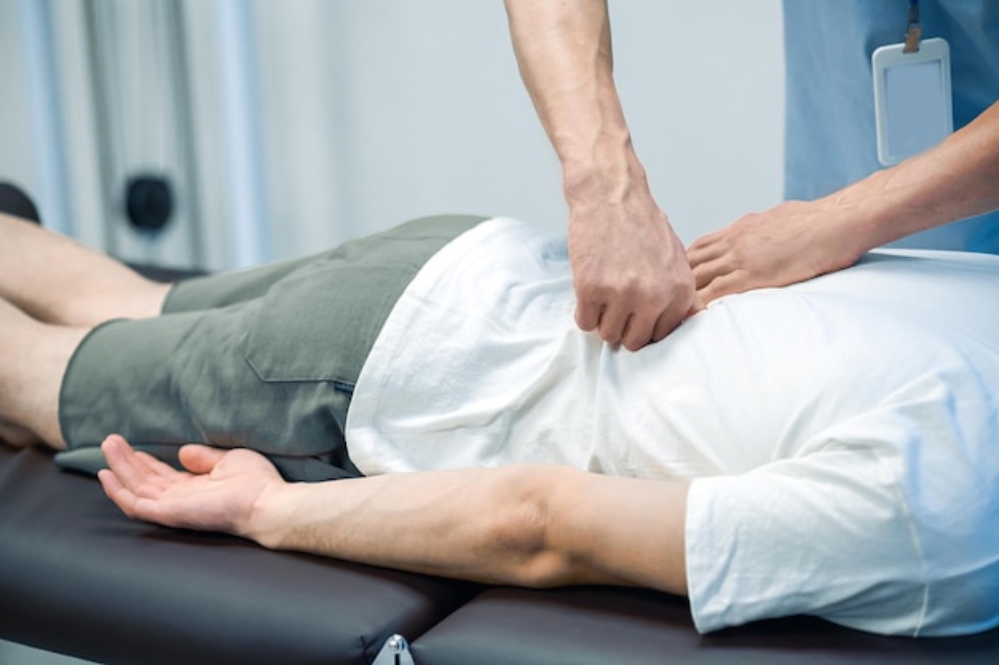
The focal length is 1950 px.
Operator: From where the camera stands, is the olive green shorts at <248, 356> or point <849, 356> closer? Answer in JSON.
Robot: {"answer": "point <849, 356>"}
Operator: From where the camera stands, is point <931, 322> or point <801, 56> closer? Answer in JSON.
Robot: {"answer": "point <931, 322>"}
Operator: From where the camera stands, is point <955, 549> or the white badge holder at <912, 98> closer? Answer in JSON.
Robot: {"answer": "point <955, 549>"}
Operator: what's the real distance the white badge holder at <912, 98> to point <849, 356>
(in centimetres) Answer in JSON.
Robot: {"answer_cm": 37}
